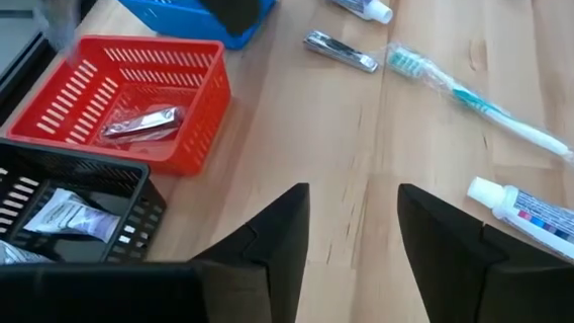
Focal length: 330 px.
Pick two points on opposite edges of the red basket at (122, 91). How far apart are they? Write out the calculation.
Actual size ≈ 15.1 cm
Edge pixels: (52, 75), (223, 114)
Size in the image = √((223 − 52)² + (114 − 75)²) = 175 px
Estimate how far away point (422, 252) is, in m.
0.085
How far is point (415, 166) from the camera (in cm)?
25.5
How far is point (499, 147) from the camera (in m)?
0.254
